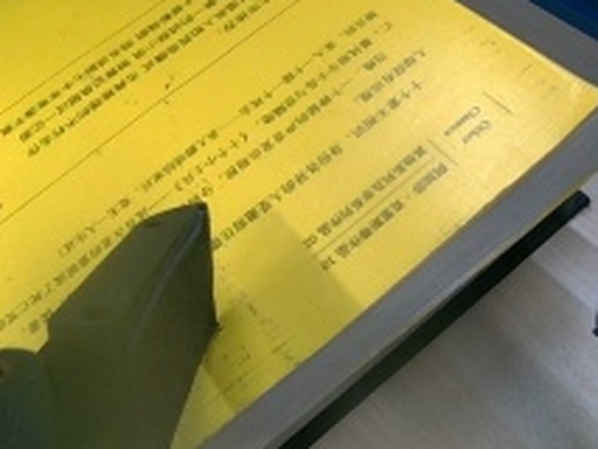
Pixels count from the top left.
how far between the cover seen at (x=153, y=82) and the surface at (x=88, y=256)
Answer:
It's about 52 mm.
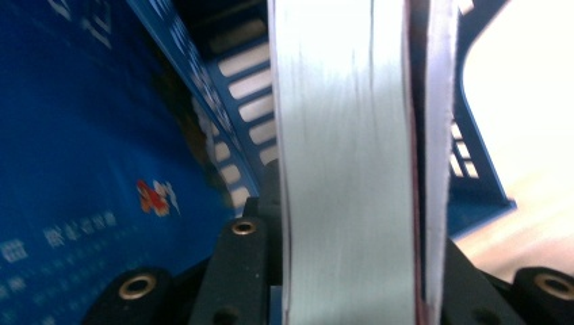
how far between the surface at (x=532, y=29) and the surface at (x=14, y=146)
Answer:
It's about 435 mm.
